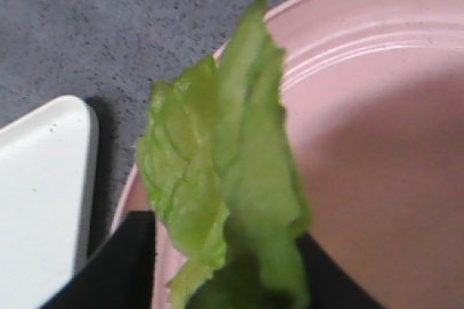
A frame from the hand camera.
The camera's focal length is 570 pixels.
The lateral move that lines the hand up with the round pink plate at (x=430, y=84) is 0.075 meters to the right.
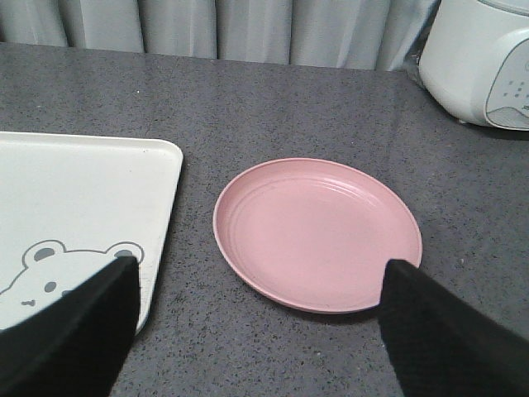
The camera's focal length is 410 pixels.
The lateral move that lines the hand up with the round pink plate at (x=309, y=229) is 0.050 meters to the right.
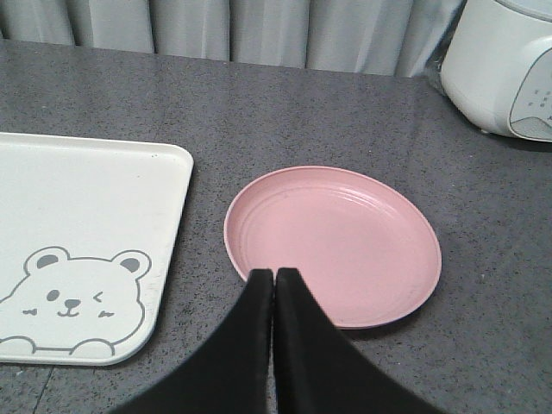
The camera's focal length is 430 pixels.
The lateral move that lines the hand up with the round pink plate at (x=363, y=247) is 0.087 meters to the right.
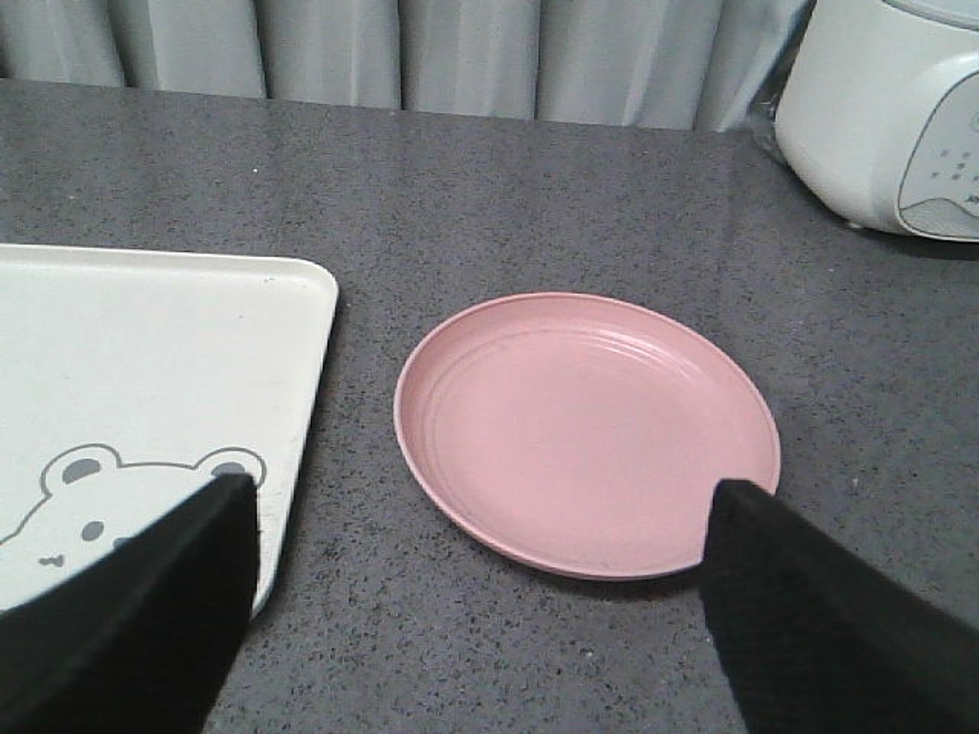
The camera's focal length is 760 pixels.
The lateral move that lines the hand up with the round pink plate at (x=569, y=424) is 0.048 meters to the right.
